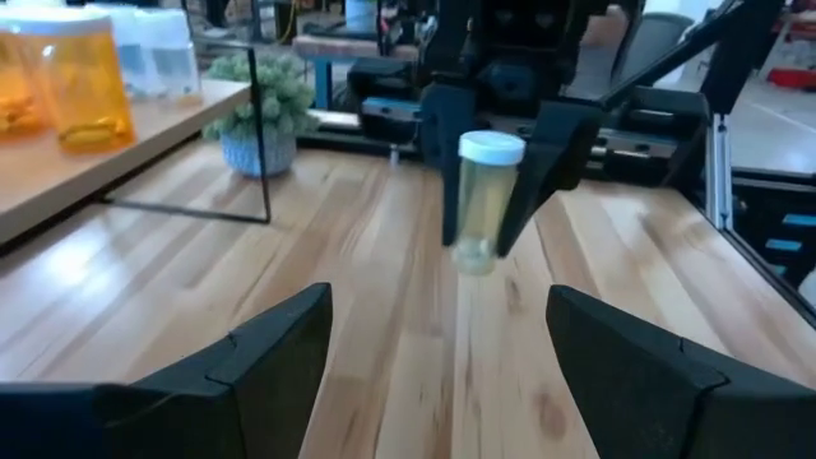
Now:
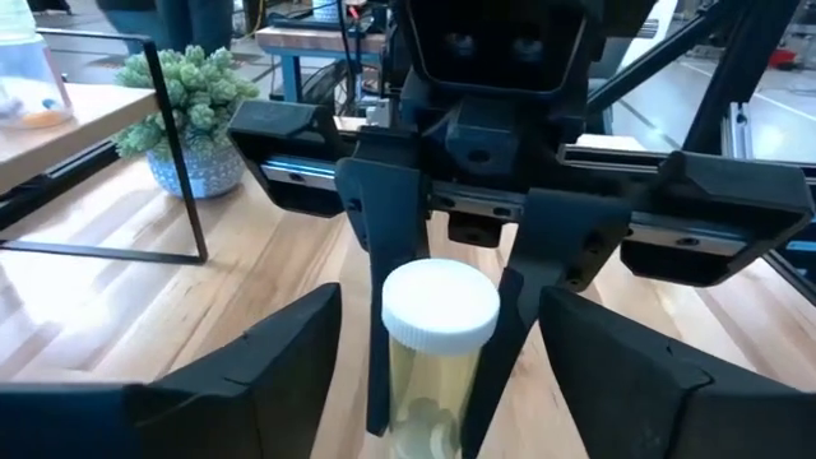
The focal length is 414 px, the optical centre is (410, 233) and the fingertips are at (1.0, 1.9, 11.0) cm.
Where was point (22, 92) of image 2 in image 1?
[175, 81]
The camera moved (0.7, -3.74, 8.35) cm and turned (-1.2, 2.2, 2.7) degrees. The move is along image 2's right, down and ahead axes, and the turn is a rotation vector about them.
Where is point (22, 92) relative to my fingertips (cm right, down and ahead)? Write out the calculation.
In image 1: (175, 81)
Lens distortion: small
Corrected for the turn = (175, 81) rotated by (1.2, -2.2, -2.7) degrees = (144, 79)
Shift in x = 144 - 22 = 122 px
Pixels from centre = 144 - 410 = -266 px
Depth = (focal length · move right - pixels from centre · move ahead) / shift = (414 · 0.7 - (-266) · 8.35) / 122 = (289.8 - (-2221.1)) / 122 = 2510.9 / 122 = 20.6 cm
Right of the camera ≈ -19.6 cm
Down from the camera ≈ -7.1 cm
From the fingertips = (right, down, depth) - fingertips = (-19.6, -7.1, 20.6) - (1.0, 1.9, 11.0) = (-20.6, -9.0, 9.6) cm
Between the fingers? no
